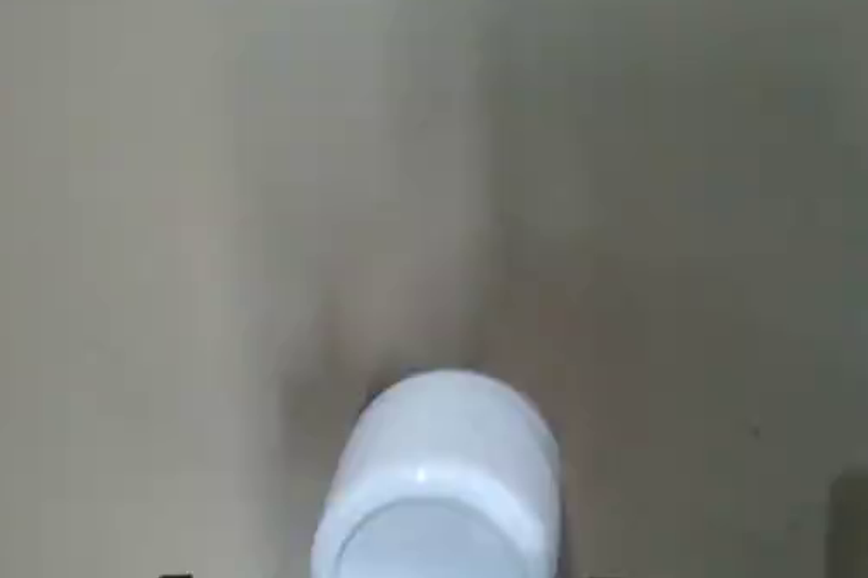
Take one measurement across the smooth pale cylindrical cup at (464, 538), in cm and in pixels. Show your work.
Real span ≈ 5.4 cm
Edge pixels: (329, 497), (555, 566)
Span in the image = √((555 − 329)² + (566 − 497)²) = 236 px
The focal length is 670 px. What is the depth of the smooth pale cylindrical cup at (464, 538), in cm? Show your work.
Distance = focal length × real span / span in the image = 670 × 5.4 / 236 = 15.3 cm
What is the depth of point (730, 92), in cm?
20.7
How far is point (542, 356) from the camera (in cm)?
22.4
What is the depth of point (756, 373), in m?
0.22
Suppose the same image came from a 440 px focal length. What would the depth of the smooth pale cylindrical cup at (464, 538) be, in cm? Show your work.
Distance = focal length × real span / span in the image = 440 × 5.4 / 236 = 10.1 cm
